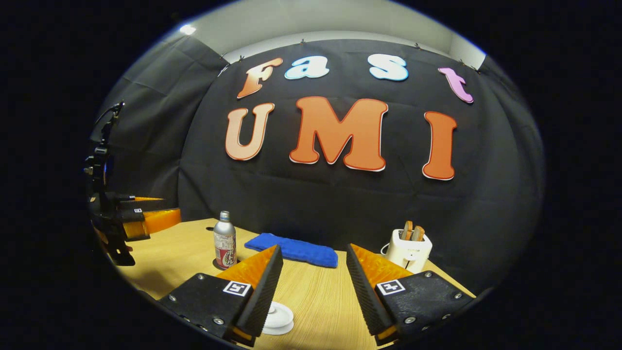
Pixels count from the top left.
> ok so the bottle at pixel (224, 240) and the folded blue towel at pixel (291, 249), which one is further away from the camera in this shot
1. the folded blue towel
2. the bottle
1
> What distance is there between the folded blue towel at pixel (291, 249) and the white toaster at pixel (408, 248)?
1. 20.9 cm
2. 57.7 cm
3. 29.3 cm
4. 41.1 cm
4
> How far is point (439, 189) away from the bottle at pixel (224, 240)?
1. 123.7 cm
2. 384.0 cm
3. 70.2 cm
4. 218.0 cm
3
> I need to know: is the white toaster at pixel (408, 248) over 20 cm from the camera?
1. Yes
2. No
1
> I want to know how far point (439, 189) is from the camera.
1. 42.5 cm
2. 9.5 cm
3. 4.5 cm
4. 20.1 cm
1
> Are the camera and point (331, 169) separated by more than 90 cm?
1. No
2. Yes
1
